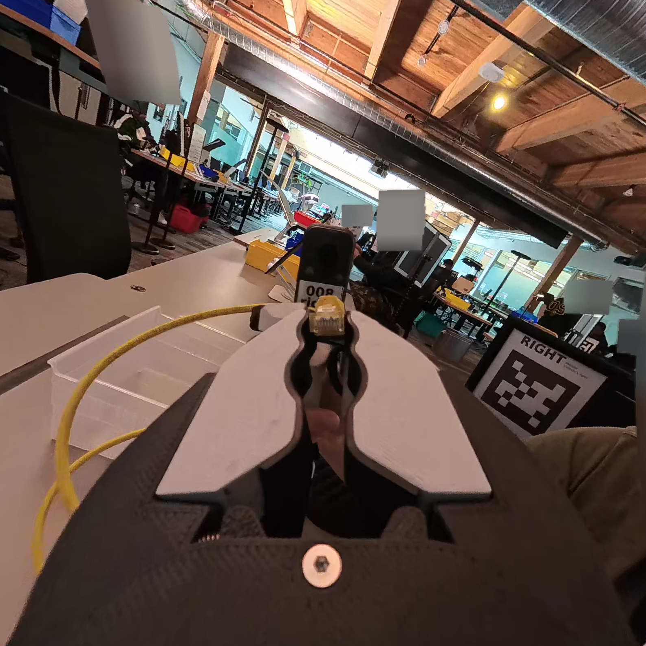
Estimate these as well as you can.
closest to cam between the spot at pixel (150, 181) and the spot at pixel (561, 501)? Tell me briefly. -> The spot at pixel (561, 501) is closer to the camera.
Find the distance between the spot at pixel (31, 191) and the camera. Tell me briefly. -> 74.7 cm or so.
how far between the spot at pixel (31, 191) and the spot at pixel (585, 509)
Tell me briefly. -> They're about 112.3 cm apart.
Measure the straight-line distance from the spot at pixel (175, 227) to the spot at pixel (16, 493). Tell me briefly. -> Around 472.5 cm.
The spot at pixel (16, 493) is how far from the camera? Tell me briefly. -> Looks like 29.7 cm.
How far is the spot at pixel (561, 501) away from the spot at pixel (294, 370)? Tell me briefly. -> It comes to 6.8 cm.
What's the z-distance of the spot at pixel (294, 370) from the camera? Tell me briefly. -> That's 9.6 cm.
